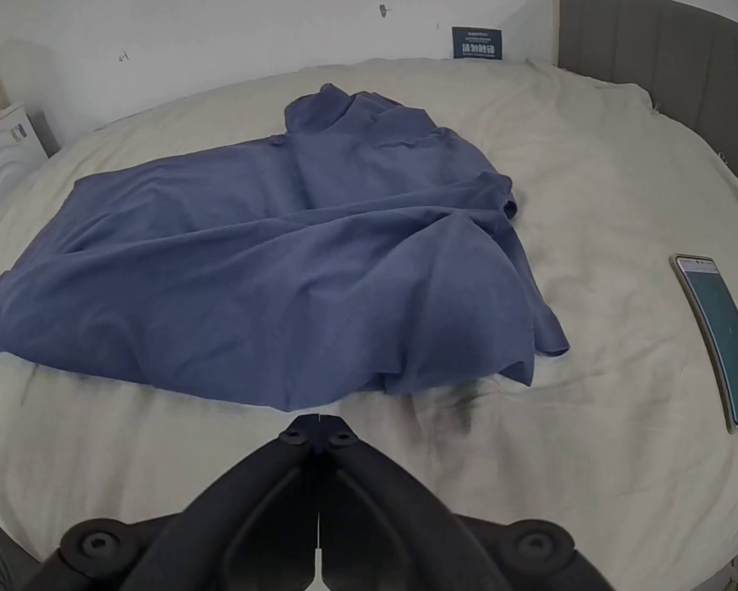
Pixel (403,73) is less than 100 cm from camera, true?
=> yes
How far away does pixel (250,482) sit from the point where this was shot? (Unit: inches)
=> 2.6
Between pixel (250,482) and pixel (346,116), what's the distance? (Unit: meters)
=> 0.371
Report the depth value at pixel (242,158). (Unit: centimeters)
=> 33.6
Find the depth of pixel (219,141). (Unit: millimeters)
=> 400
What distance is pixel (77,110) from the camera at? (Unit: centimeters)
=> 80.6
